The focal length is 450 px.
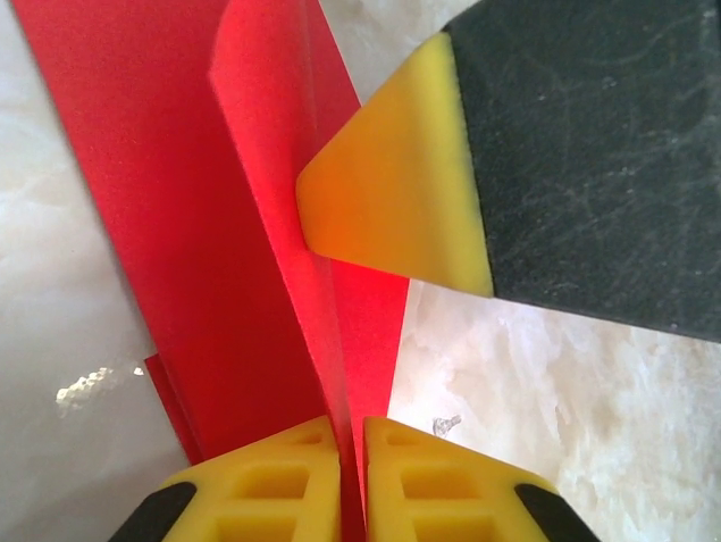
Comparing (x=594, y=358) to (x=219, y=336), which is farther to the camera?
(x=594, y=358)

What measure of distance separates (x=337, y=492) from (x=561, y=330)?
0.173 metres

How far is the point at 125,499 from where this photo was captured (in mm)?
82

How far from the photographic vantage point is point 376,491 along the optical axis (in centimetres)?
6.4

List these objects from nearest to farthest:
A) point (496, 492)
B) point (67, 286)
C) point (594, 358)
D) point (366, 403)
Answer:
1. point (496, 492)
2. point (67, 286)
3. point (366, 403)
4. point (594, 358)

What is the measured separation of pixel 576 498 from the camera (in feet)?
0.590

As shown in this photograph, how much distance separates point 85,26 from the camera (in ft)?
0.312

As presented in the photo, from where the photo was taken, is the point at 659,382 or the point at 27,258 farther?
the point at 659,382

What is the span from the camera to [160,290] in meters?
0.093

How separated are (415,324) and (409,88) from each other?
0.099 m

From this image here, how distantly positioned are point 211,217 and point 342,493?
66 mm

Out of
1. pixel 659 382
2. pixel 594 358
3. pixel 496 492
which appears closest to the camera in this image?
pixel 496 492

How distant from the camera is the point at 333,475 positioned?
0.068 metres

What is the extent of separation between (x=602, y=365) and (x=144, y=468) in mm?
218

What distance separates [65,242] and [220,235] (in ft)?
0.102

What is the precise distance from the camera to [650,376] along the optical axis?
265mm

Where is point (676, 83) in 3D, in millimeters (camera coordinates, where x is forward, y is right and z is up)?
(44, 31, 18)

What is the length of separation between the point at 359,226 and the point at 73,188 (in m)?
0.063

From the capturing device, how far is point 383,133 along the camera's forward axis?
60 mm

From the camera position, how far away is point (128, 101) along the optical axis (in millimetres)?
97

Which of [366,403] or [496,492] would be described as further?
[366,403]

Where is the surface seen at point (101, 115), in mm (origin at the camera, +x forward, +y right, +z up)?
(94, -55, 33)

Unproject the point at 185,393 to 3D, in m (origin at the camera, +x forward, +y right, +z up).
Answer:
(0.092, -0.036, -0.025)
